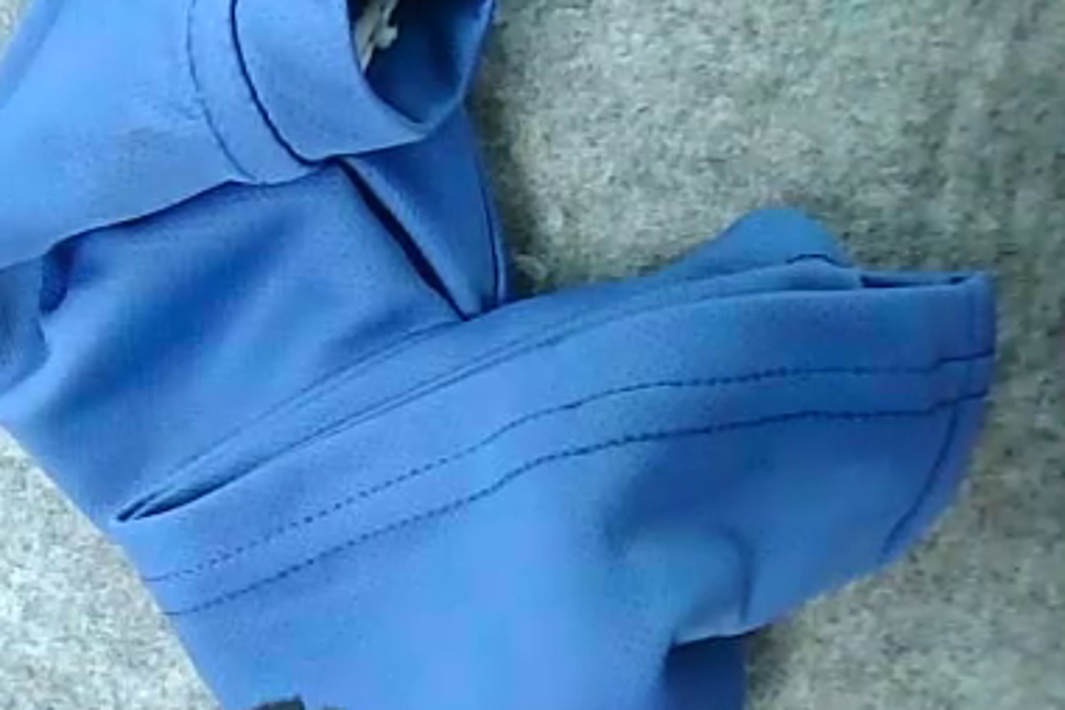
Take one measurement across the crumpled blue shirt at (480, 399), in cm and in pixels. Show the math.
Real size ≈ 16.4 cm
Edge pixels: (9, 47), (775, 619)
Apparent size = √((775 - 9)² + (619 - 47)²) = 956 px
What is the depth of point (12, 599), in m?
0.263
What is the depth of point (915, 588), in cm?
21.5
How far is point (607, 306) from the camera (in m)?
0.185
